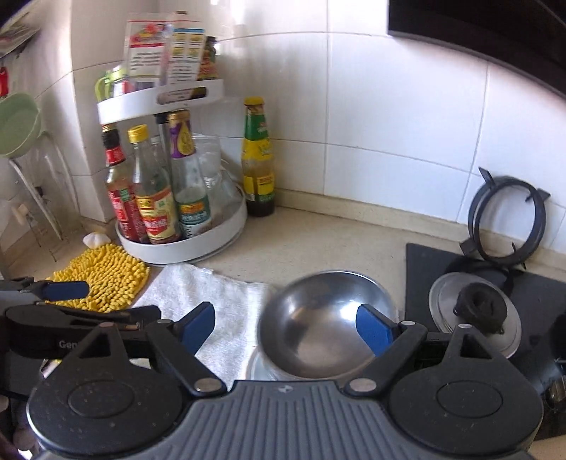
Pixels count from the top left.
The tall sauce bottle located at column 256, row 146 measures 2.6 inches across.
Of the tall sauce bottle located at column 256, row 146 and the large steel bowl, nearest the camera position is the large steel bowl.
